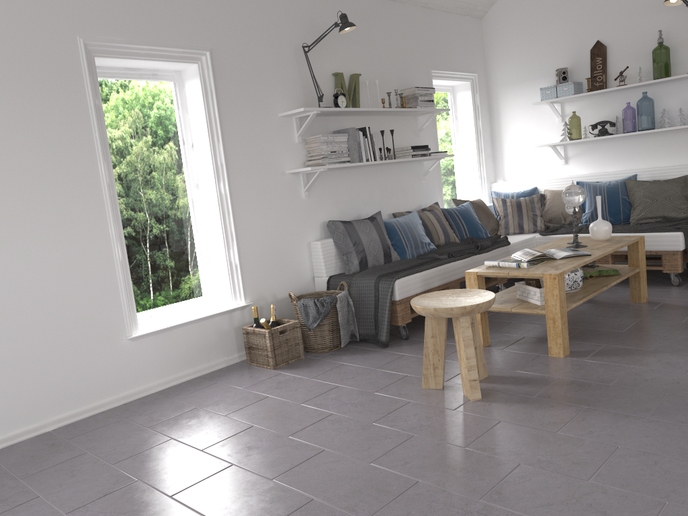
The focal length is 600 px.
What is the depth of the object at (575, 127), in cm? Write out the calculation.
Edges: (573, 111), (576, 139)
Actual size ≈ 27.3 cm
Size in the image = sqrt((576 - 573)^2 + (139 - 111)^2) = 28 px
Distance = focal length * actual size / size in the image = 600 * 27.3 / 28 = 585.0 cm
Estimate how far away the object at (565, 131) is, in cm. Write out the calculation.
Edges: (564, 121), (564, 141)
Actual size ≈ 18.7 cm
Size in the image = 141 - 121 = 20 px
Distance = focal length * actual size / size in the image = 600 * 18.7 / 20 = 561.0 cm
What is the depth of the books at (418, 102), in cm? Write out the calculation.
Edges: (405, 102), (434, 102)
Actual size ≈ 25.9 cm
Size in the image = 434 - 405 = 29 px
Distance = focal length * actual size / size in the image = 600 * 25.9 / 29 = 535.9 cm
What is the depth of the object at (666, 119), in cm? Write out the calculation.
Edges: (663, 109), (666, 128)
Actual size ≈ 16.5 cm
Size in the image = sqrt((666 - 663)^2 + (128 - 109)^2) = 19 px
Distance = focal length * actual size / size in the image = 600 * 16.5 / 19 = 521.1 cm
